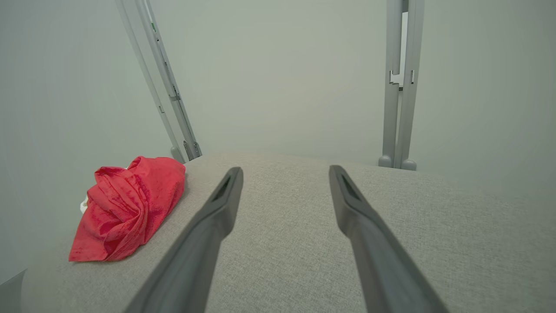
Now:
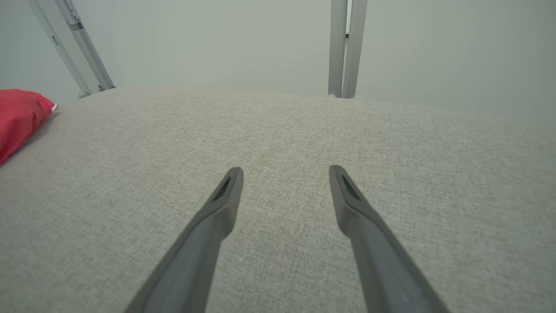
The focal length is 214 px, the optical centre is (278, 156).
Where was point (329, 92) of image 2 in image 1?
[383, 153]
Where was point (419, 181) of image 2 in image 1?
[475, 246]
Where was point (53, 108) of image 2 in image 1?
[185, 171]
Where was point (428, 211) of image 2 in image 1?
[482, 266]
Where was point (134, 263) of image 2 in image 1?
[302, 286]
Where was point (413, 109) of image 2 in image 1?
[467, 184]
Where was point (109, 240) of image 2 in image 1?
[279, 271]
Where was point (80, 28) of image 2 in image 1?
[177, 99]
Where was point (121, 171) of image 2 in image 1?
[265, 226]
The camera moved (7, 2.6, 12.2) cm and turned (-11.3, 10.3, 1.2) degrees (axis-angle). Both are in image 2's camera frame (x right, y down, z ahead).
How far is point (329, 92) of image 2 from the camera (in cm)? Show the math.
In image 1: (383, 153)
Lens distortion: small
Corrected for the turn = (383, 153) rotated by (11.3, -10.3, -1.2) degrees = (340, 110)
Parallax in y = 110 - 92 = 18 px
Pixels from centre = 110 - 156 = -46 px
Depth = (focal length * move down - pixels from centre * move ahead) / parallax = (214 * 2.6 - (-46) * 12.2) / 18 = (556.4 - (-561.2)) / 18 = 1117.6 / 18 = 62.1 cm
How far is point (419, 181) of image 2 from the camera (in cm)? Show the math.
In image 1: (475, 246)
Lens distortion: too large to triangulate
Depth by eye ~ 15.1 cm
